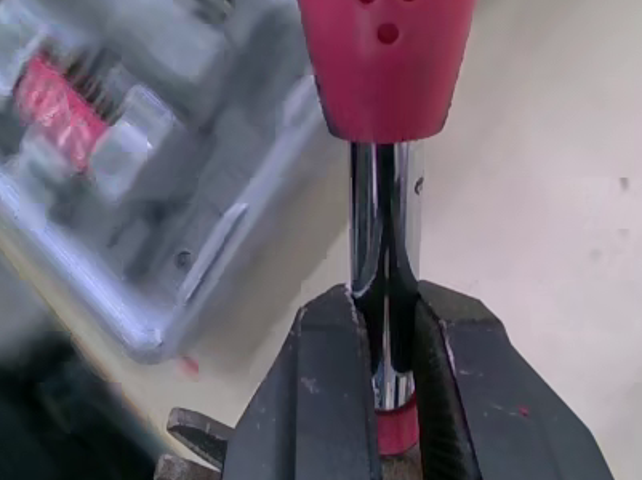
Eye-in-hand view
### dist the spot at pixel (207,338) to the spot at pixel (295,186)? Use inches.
2.5 inches

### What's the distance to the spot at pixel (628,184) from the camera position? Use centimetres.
14.8 centimetres

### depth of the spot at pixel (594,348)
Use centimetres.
15.2 centimetres

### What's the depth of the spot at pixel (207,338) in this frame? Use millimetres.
207 millimetres

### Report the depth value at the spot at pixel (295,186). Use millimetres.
177 millimetres

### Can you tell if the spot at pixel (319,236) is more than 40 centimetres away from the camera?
No

